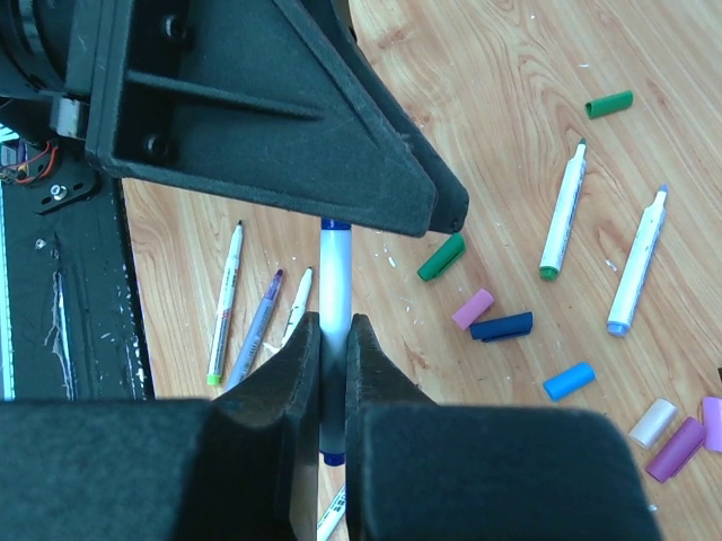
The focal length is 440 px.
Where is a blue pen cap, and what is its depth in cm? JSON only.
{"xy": [580, 374], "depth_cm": 27.7}
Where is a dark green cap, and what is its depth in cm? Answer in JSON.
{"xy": [452, 248], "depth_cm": 31.7}
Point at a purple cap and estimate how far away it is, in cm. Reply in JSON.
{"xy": [688, 438], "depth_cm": 25.4}
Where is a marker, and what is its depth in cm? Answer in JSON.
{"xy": [652, 219], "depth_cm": 29.3}
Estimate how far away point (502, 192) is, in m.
0.331
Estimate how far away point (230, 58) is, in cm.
11.1
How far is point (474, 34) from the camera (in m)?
0.376
